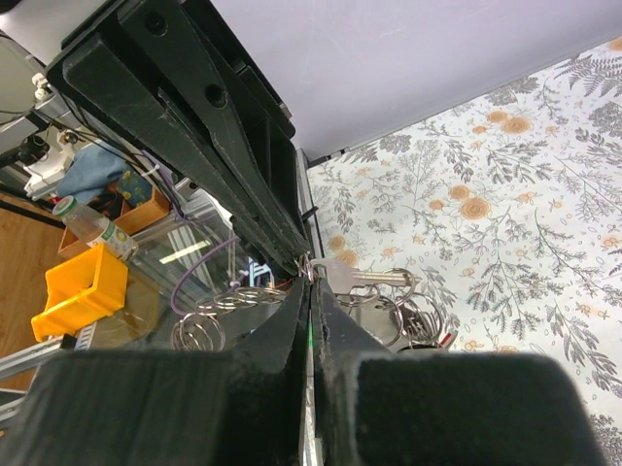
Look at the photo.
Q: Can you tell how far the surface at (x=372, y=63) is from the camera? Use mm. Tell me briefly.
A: It's 692 mm away.
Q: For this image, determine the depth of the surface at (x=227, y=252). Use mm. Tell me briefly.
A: Looks like 701 mm.
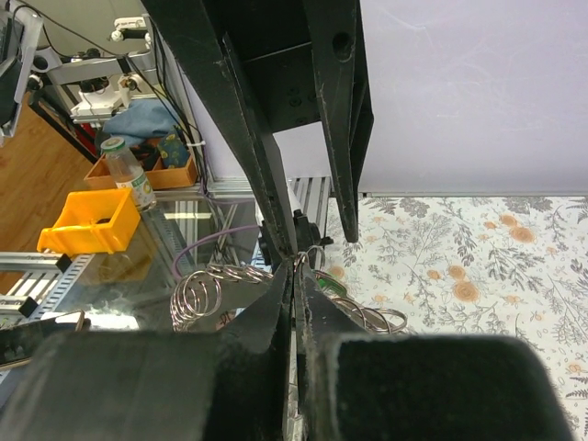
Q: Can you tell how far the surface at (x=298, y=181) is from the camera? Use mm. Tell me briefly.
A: It's 851 mm away.
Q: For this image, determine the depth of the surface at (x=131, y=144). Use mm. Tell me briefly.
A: Looks like 938 mm.
